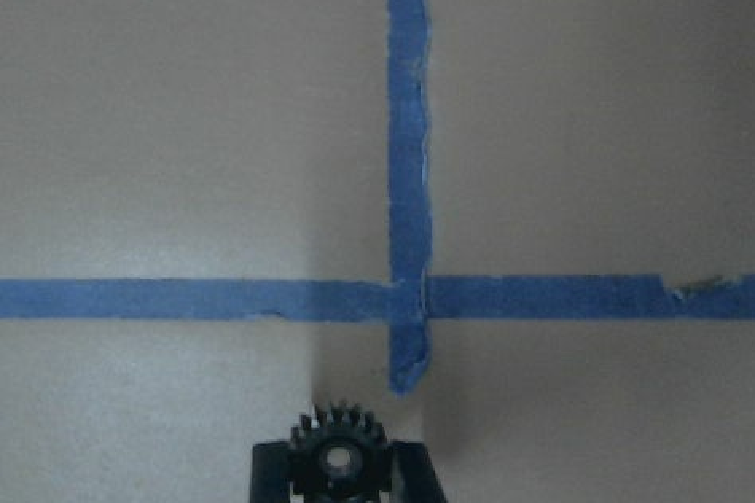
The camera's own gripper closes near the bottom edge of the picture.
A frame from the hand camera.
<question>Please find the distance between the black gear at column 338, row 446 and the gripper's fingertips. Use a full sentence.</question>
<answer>The Euclidean distance from the gripper fingertips to the black gear at column 338, row 446 is 14 millimetres.</answer>
